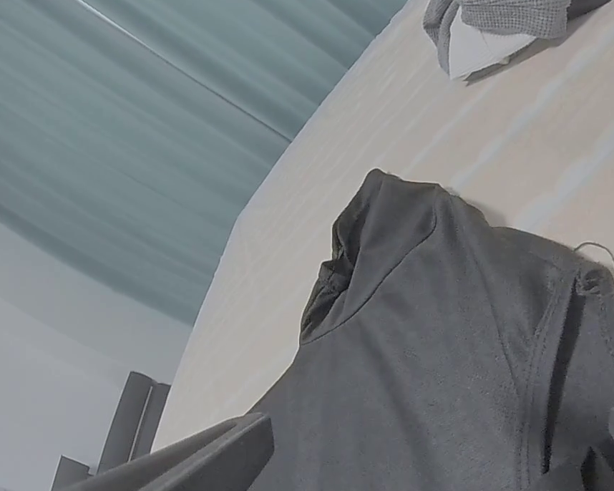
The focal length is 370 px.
Operator: How far back from the spot at pixel 286,438 is the spot at pixel 123,424 along the optical axis?
(1) 1741 mm
(2) 804 mm
(3) 3767 mm
(4) 8154 mm
Robot: 1
Operator: Say whether the spot at pixel 495,157 sits closer to the lens than the spot at pixel 192,83 does.
(1) Yes
(2) No
Robot: 1
Operator: Please identify which of the spot at pixel 162,344 and the spot at pixel 315,331 is nearest the camera.
(1) the spot at pixel 162,344
(2) the spot at pixel 315,331
Robot: 2
